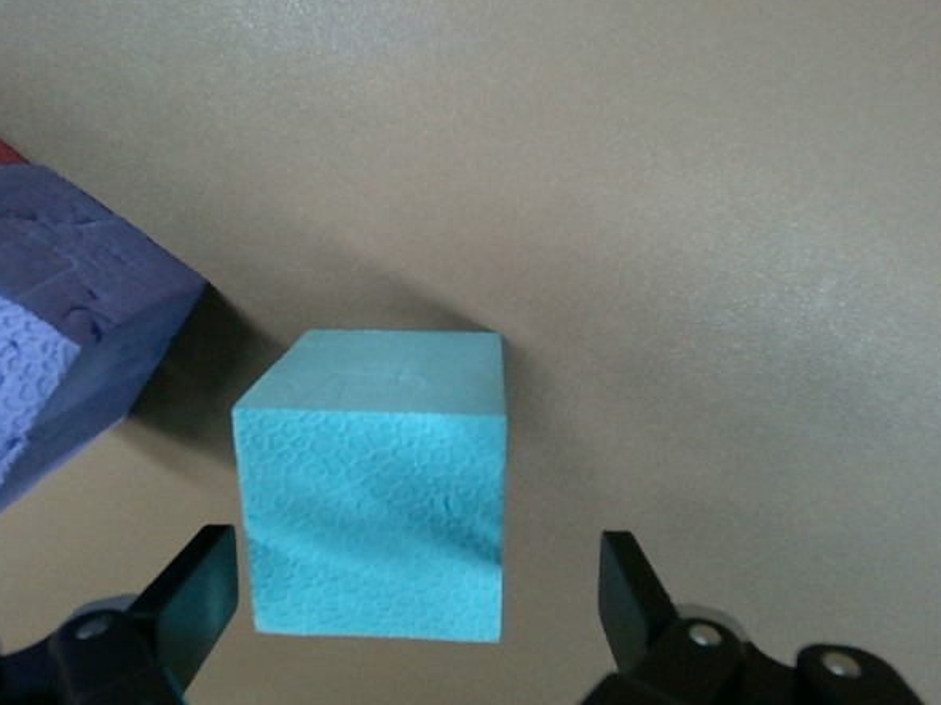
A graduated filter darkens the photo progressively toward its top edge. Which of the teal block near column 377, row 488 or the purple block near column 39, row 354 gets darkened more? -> The purple block
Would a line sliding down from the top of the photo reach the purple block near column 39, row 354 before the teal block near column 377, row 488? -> Yes
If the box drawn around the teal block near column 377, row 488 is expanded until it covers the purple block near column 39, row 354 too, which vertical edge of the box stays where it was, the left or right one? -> Right
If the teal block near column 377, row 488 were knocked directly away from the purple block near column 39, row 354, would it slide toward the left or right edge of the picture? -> Right
